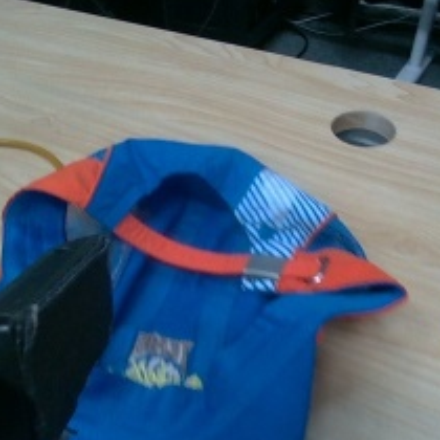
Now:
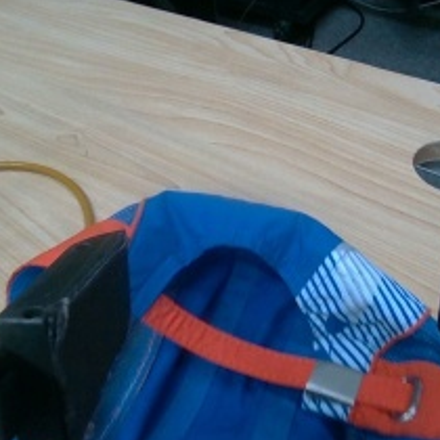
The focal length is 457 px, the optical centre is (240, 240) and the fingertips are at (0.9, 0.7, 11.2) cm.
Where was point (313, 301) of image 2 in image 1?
[248, 213]
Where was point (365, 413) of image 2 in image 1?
[288, 283]
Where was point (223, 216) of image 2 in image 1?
[174, 153]
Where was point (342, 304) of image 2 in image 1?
[270, 213]
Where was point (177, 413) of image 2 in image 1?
[145, 303]
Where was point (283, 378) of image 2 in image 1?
[227, 269]
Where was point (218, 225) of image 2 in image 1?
[171, 159]
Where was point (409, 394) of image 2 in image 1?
[319, 267]
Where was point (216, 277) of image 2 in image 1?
[175, 208]
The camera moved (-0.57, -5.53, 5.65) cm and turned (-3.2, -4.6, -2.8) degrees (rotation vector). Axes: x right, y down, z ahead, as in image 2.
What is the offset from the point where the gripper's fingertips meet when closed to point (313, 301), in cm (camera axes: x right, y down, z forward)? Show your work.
Match in image 1: (248, 213)
Lens distortion: small
Without the rotation = (248, 213) rotated by (3.2, 4.6, 2.8) degrees = (287, 188)
Shift in y = 188 − 301 = -113 px
Pixels from centre = 188 − 240 = -52 px
Depth = (focal length × move down − pixels from centre × move ahead) ÷ shift = (457 × (-5.53) − (-52) × 5.65) ÷ (-113) = (-2527.21 − (-293.8)) ÷ (-113) = -2233.41 ÷ (-113) = 19.8 cm
Right of the camera = (x − centre x) × depth ÷ focal length = (313 − 240) × 19.8 ÷ 457 = 3.2 cm
Down from the camera = (y − centre y) × depth ÷ focal length = (301 − 240) × 19.8 ÷ 457 = 2.6 cm
Offset = (right, down, depth) − fingertips = (3.2, 2.6, 19.8) − (0.9, 0.7, 11.2) = (2.3, 1.9, 8.6) cm
Between the fingers? no
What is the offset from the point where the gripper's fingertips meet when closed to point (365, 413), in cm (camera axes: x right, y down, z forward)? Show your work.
Match in image 1: (288, 283)
Lens distortion: small
Without the rotation = (288, 283) rotated by (3.2, 4.6, 2.8) degrees = (324, 261)
Shift in y = 261 − 413 = -152 px
Pixels from centre = 261 − 240 = 21 px
Depth = (focal length × move down − pixels from centre × move ahead) ÷ shift = (457 × (-5.53) − 21 × 5.65) ÷ (-152) = (-2527.21 − 118.65) ÷ (-152) = -2645.86 ÷ (-152) = 17.4 cm
Right of the camera = (x − centre x) × depth ÷ focal length = (365 − 240) × 17.4 ÷ 457 = 4.8 cm
Down from the camera = (y − centre y) × depth ÷ focal length = (413 − 240) × 17.4 ÷ 457 = 6.6 cm
Offset = (right, down, depth) − fingertips = (4.8, 6.6, 17.4) − (0.9, 0.7, 11.2) = (3.9, 5.9, 6.2) cm
Between the fingers? no
